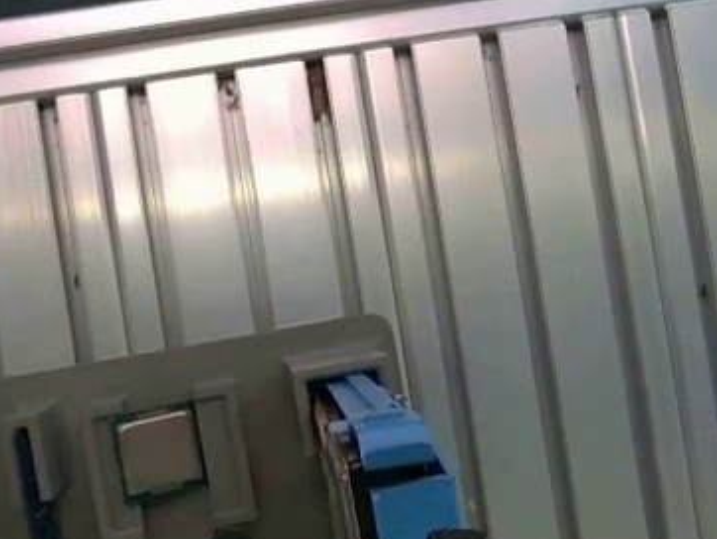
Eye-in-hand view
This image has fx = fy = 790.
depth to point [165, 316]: 34 centimetres
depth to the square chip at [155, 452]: 32 centimetres
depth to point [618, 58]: 37 centimetres
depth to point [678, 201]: 37 centimetres
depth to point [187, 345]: 34 centimetres
